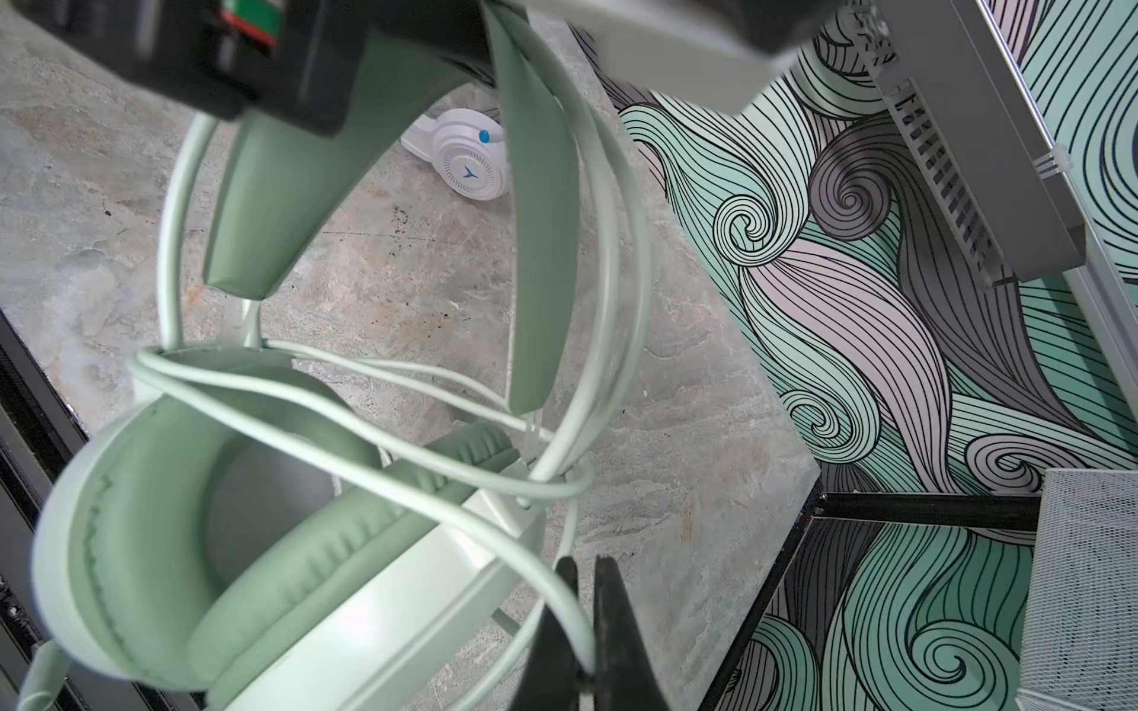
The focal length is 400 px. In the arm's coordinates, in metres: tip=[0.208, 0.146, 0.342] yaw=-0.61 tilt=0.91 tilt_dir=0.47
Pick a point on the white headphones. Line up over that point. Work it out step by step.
White headphones: at (469, 163)
Going straight down, the gripper lands at: (392, 508)
Gap right in the picture ≈ 0.027 m
Gap up in the picture ≈ 0.329 m
Picture right, in the arm's axes = (cos(yaw), sin(yaw)) = (cos(-0.61), sin(-0.61)) = (0.820, -0.573)
Picture up, in the arm's axes = (-sin(yaw), cos(yaw)) = (0.573, 0.820)
Move = gap right × picture right + gap up × picture up = 0.027 × (0.820, -0.573) + 0.329 × (0.573, 0.820) = (0.211, 0.254) m
Goal = tip + move = (0.208, 0.146) + (0.211, 0.254) = (0.419, 0.400) m
Distance to move = √(0.211² + 0.254²) = 0.330 m
Already lined up (within 0.02 m)? 0.330 ≥ 0.02, so no
